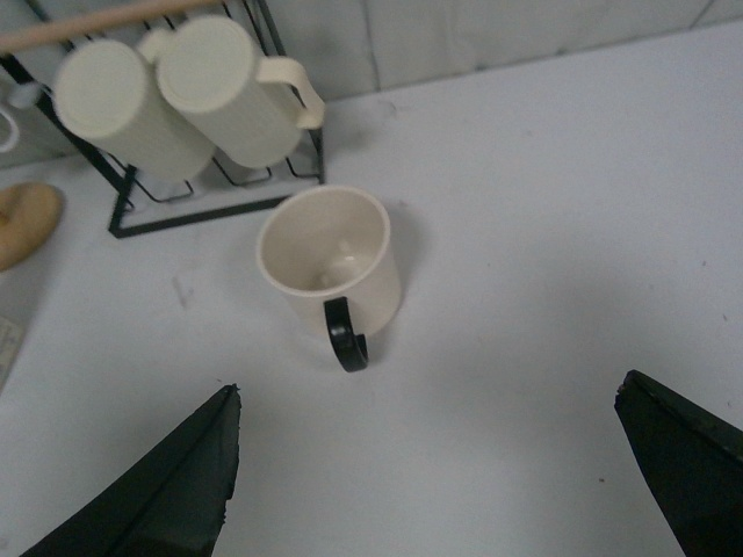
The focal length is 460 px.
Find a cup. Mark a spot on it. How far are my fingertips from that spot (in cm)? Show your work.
Where the fingertips would meet: pixel (408, 387), depth ≈ 10.0 cm
Cup: pixel (330, 254), depth ≈ 40.5 cm
Ahead = object depth - fingertip depth = 40.5 - 10.0 = 30.5 cm
Right of the fingertips ≈ -4.5 cm
Down from the fingertips ≈ -4.8 cm
Total distance = √(ahead² + right² + down²) = √(30.5² + (-4.5)² + (-4.8)²) = 31.2 cm
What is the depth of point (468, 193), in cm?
42.6
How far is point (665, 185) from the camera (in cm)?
39.3
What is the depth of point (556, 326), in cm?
34.3
